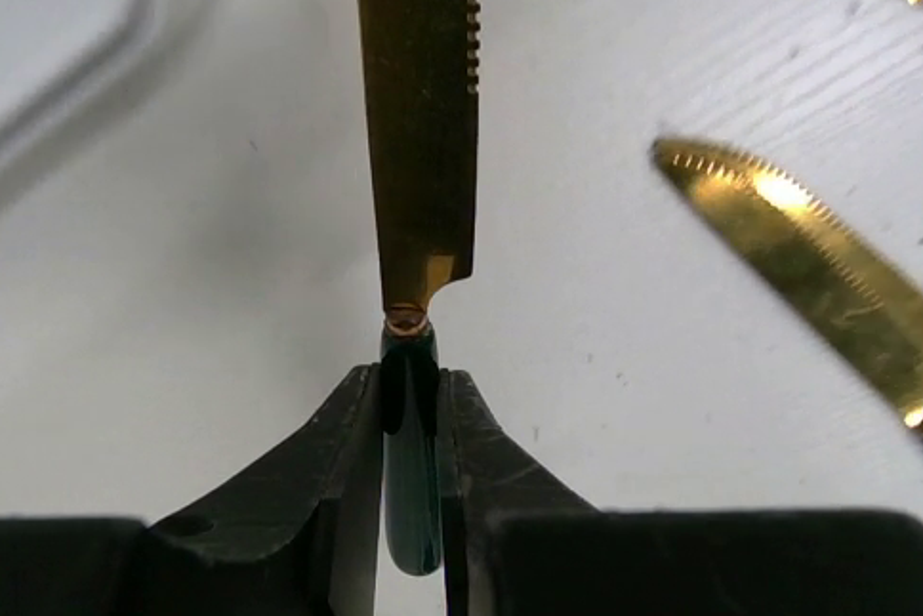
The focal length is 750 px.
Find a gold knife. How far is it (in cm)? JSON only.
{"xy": [914, 353], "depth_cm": 20.4}
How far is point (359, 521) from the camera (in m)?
0.103
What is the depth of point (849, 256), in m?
0.191
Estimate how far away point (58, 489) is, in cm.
23.5
